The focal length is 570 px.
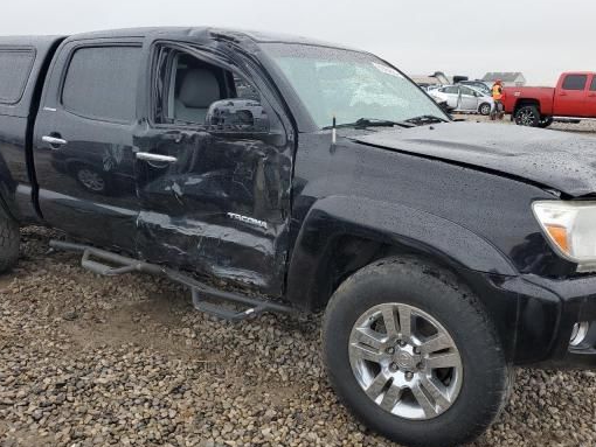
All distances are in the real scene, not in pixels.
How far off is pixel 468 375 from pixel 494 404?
166mm

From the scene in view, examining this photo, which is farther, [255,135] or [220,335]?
[220,335]

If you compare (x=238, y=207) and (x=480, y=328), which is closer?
(x=480, y=328)

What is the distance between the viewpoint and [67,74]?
3878 millimetres

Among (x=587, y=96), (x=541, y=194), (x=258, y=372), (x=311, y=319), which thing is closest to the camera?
(x=541, y=194)

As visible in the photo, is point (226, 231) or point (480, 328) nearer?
point (480, 328)

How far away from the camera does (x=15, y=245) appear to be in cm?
444

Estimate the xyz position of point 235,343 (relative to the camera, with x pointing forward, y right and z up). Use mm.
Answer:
(3558, -390, -753)

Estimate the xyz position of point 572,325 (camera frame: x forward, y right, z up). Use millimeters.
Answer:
(2143, 1053, -391)

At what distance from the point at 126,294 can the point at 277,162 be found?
2.06 m

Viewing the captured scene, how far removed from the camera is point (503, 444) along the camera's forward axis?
2.60m

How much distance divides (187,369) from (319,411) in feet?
2.77

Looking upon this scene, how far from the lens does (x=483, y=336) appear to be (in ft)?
7.34

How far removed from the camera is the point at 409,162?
7.99 ft

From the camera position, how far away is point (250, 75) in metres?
2.96

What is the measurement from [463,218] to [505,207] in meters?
0.17

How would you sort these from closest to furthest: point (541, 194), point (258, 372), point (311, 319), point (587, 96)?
point (541, 194), point (258, 372), point (311, 319), point (587, 96)

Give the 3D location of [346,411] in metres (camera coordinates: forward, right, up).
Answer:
(2.83, 0.24, -0.94)

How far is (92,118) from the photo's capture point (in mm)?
3614

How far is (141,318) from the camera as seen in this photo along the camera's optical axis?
3906mm

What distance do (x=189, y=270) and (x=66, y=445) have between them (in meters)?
1.13

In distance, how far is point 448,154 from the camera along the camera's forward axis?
2432mm

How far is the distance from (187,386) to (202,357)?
33cm
